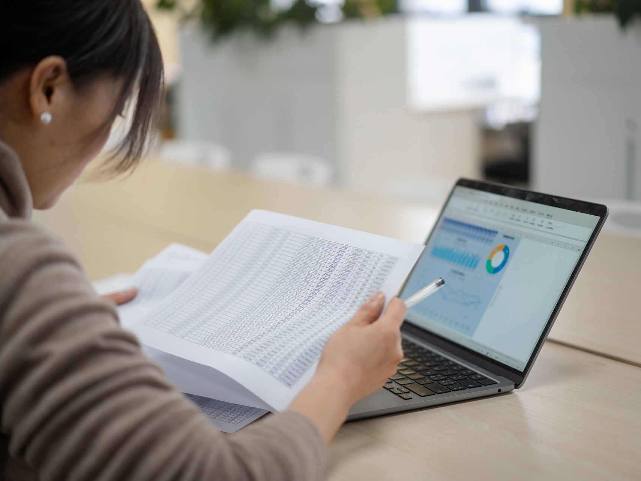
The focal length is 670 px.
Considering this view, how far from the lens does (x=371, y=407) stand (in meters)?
0.71

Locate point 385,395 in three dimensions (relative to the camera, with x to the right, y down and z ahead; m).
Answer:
(0.07, 0.17, 0.74)

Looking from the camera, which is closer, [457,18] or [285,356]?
[285,356]

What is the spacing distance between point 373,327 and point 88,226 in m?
1.34

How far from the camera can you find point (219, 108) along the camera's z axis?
4431 mm

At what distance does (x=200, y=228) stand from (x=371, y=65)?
95.7 inches

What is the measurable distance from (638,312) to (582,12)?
75.3 inches

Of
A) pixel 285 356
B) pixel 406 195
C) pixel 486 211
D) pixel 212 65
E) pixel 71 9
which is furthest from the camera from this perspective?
pixel 212 65

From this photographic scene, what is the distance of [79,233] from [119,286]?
2.35ft

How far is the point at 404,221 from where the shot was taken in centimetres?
158

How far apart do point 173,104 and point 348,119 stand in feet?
12.4

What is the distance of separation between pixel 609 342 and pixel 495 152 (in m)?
4.32

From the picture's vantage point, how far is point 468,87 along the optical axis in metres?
4.75

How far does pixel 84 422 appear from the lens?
1.43 feet

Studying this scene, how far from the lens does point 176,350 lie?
2.35 feet

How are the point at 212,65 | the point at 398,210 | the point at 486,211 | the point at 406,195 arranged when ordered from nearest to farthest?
the point at 486,211, the point at 398,210, the point at 406,195, the point at 212,65

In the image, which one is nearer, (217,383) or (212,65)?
(217,383)

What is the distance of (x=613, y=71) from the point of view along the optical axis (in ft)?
7.66

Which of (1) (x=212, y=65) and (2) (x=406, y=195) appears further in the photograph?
(1) (x=212, y=65)

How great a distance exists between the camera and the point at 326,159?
3.86 m

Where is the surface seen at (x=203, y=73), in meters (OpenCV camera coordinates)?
(-0.78, -1.12, 4.49)

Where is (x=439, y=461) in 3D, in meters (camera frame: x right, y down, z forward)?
(0.11, 0.21, 0.63)

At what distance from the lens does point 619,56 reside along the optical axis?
2.31 meters
